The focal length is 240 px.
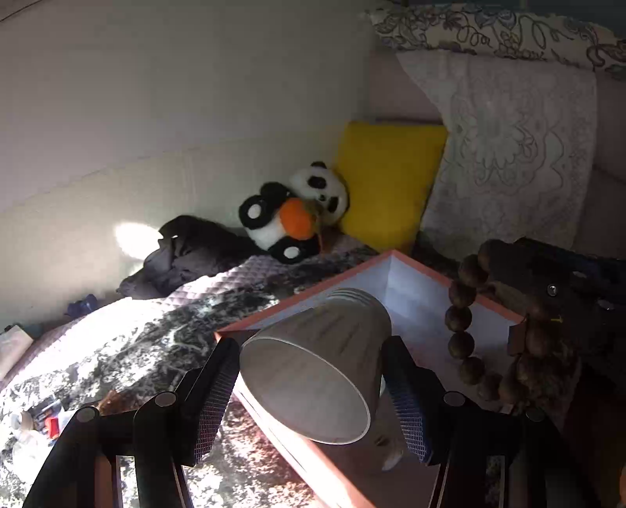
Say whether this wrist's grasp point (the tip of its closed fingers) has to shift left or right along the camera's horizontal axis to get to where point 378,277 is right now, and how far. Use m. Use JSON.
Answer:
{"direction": "right", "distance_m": 0.120}

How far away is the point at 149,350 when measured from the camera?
428 millimetres

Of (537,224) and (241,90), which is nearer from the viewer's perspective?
(537,224)

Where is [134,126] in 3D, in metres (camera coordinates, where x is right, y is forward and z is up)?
(-0.416, 0.500, 0.324)

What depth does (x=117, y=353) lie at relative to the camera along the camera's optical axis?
1.353ft

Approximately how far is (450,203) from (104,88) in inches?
37.06

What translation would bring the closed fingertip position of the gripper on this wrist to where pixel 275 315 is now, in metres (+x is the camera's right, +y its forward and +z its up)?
(-0.044, 0.215, -0.033)

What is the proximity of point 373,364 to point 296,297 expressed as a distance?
0.904 ft

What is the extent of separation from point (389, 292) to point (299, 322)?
437 mm

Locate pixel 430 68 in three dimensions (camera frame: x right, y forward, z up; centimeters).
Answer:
(34.5, 58.8, 55.3)

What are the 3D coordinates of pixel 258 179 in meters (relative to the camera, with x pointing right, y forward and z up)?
(-0.151, 0.774, 0.244)

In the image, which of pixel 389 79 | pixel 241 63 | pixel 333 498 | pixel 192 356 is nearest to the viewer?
pixel 333 498

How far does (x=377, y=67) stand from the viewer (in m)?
0.765

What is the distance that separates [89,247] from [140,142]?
29.0 centimetres

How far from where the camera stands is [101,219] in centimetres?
53.1

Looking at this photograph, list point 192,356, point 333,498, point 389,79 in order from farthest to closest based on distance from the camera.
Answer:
1. point 389,79
2. point 192,356
3. point 333,498

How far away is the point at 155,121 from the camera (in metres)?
0.529

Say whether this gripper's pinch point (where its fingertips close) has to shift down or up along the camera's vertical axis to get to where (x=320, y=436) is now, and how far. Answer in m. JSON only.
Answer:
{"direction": "down", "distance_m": 0.049}

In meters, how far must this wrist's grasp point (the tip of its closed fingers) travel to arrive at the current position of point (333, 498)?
0.244

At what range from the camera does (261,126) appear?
2.323 ft

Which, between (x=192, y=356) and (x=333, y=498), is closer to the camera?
(x=333, y=498)

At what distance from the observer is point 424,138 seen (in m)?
0.663

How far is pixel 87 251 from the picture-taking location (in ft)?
1.742

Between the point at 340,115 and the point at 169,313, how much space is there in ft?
2.647

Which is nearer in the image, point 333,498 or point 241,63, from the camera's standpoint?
point 333,498

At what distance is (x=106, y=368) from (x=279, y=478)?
36.5 cm

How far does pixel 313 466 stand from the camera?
23.2 cm
